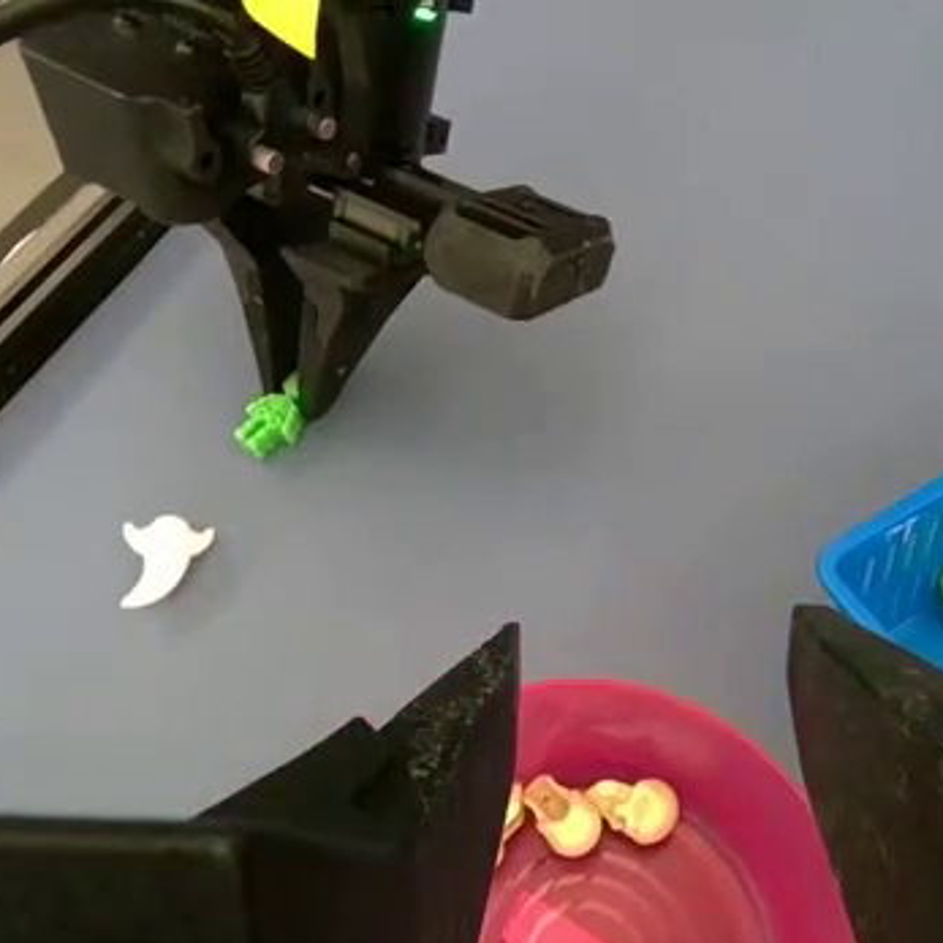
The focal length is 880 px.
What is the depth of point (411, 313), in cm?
33.9
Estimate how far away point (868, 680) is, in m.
0.082
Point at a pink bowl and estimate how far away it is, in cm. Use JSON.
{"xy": [699, 906], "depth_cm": 21.8}
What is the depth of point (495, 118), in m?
0.401
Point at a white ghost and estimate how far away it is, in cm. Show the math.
Position in the image: (169, 544)
Edge pixels: (166, 592), (169, 513)
Size in pixels = √((169 − 166)² + (592 − 513)²) = 79 px
Real size ≈ 2.6 cm
Distance from the camera = focal length × real size / size in pixels = 880 × 2.6 / 79 = 29.0 cm
